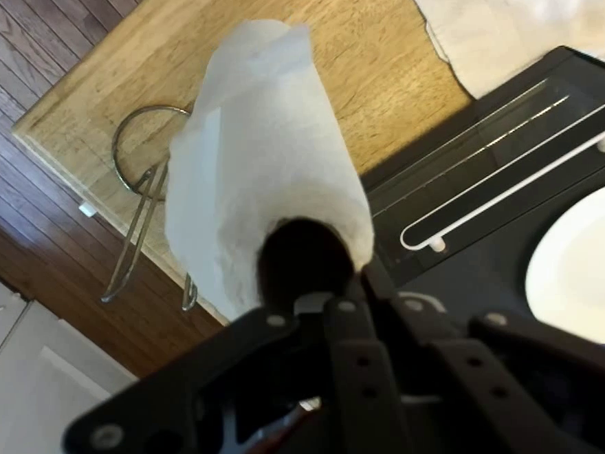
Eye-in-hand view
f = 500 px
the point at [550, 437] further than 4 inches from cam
nope

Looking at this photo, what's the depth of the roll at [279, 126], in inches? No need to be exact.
7

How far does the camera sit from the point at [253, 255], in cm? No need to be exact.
16

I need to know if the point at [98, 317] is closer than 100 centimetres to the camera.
nope

